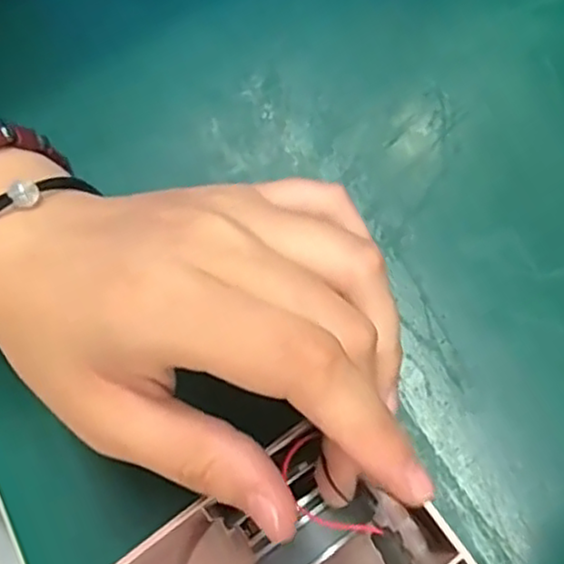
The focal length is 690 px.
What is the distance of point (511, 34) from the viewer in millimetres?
278

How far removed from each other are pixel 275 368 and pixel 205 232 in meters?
0.042

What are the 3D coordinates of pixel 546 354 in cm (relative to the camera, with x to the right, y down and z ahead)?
(9.6, 2.6, 24.9)

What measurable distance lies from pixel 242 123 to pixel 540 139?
0.123m

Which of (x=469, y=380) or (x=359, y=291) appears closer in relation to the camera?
(x=359, y=291)

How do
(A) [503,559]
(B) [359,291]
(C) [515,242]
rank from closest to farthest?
1. (B) [359,291]
2. (A) [503,559]
3. (C) [515,242]

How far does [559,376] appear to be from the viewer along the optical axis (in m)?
0.246

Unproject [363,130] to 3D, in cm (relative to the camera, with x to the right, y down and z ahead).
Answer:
(3.4, -6.3, 28.0)

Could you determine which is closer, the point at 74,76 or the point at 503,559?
the point at 503,559

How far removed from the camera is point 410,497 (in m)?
0.154

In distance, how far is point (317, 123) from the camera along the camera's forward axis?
284 millimetres

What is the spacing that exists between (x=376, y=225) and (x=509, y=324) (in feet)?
0.200

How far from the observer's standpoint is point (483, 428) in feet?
0.795

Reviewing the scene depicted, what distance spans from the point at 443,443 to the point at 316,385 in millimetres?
113

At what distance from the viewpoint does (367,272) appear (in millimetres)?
174

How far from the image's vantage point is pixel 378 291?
0.574 feet

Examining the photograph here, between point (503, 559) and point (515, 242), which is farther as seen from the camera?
point (515, 242)

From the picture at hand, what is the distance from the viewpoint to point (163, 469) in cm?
17.6

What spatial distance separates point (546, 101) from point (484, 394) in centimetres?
11.9

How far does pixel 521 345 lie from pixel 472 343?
1.8cm

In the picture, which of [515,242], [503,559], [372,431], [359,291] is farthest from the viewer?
[515,242]

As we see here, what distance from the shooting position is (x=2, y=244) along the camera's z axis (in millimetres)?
196

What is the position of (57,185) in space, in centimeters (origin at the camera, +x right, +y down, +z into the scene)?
(-6.8, -3.0, 21.3)
